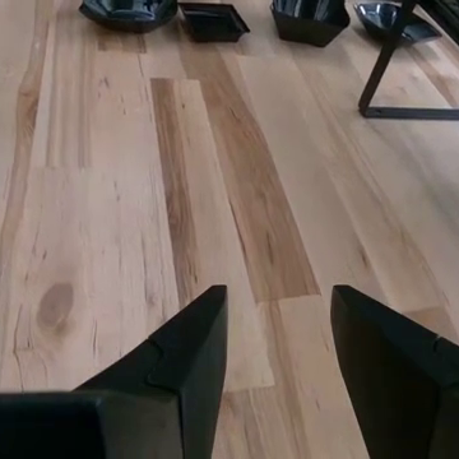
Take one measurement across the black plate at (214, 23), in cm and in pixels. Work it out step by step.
Actual size ≈ 6.2 cm
Edge pixels: (185, 22), (244, 22)
Size in pixels = 244 − 185 = 59 px
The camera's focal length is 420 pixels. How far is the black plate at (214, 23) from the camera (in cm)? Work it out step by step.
Depth = focal length × actual size ÷ size in pixels = 420 × 6.2 ÷ 59 = 44.1 cm
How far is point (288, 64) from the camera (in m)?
0.431
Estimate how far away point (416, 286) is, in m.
0.281
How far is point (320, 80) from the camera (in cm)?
42.1
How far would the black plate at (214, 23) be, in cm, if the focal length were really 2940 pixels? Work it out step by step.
Depth = focal length × actual size ÷ size in pixels = 2940 × 6.2 ÷ 59 = 308.9 cm
